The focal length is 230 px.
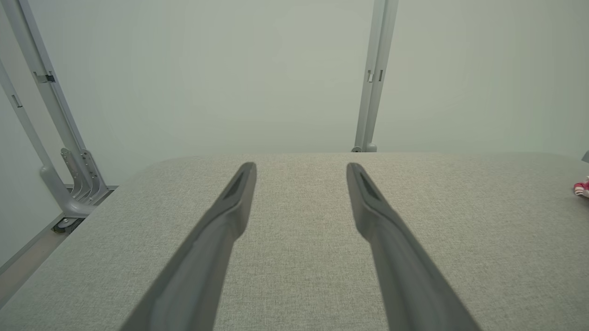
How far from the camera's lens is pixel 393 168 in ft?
1.445

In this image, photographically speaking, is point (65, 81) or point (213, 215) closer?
point (213, 215)

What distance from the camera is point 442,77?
2.330 feet

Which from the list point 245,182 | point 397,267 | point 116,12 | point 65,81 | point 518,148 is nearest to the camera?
point 397,267

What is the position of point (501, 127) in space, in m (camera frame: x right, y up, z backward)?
(0.757, 0.139, -0.802)

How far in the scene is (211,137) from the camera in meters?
0.786

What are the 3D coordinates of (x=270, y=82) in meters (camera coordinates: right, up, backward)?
(-0.075, 0.260, -0.698)

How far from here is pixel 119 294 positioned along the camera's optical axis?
0.770 ft

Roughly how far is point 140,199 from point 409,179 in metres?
0.461

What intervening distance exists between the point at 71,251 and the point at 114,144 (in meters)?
0.636

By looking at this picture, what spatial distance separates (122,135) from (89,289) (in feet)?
2.277

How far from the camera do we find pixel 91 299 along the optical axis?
23.1 centimetres

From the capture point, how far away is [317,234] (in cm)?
29.7

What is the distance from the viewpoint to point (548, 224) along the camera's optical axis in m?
0.311

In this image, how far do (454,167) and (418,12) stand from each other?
0.473 meters

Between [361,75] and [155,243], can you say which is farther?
[361,75]

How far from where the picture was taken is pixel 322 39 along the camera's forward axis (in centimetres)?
64.0
